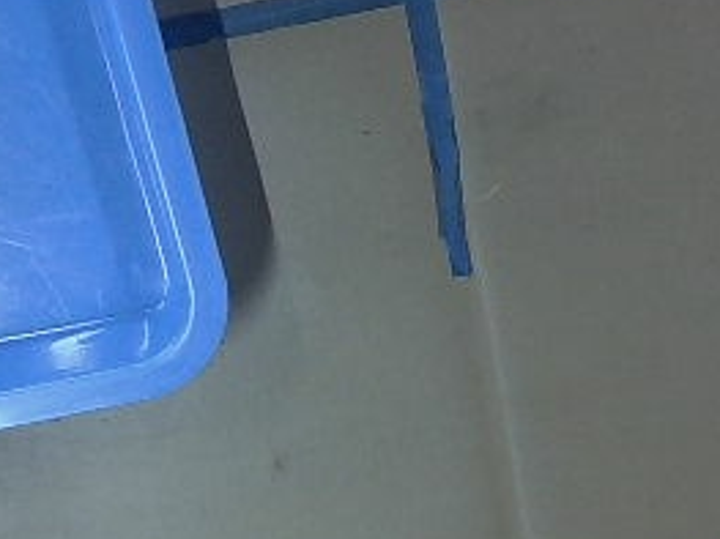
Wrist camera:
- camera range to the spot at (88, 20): 435 mm
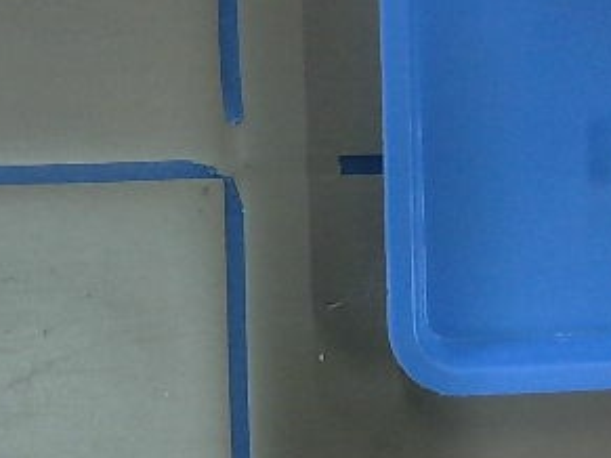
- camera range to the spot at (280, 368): 518 mm
